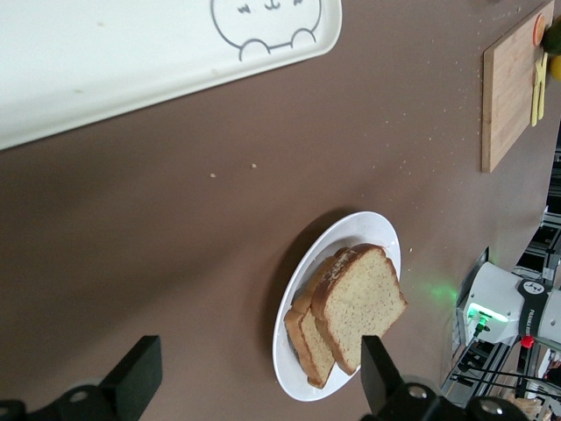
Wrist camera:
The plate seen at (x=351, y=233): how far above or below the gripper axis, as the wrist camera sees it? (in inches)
0.8 inches up

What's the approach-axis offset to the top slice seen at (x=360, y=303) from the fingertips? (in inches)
Around 7.5 inches

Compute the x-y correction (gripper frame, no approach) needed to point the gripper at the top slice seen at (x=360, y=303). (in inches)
3.6 inches to the right, then 1.9 inches down

